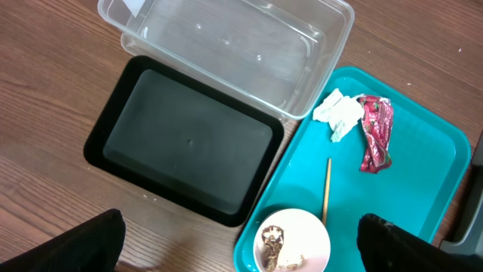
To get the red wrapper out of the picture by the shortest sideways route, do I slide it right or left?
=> right
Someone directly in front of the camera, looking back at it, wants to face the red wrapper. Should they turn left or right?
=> left
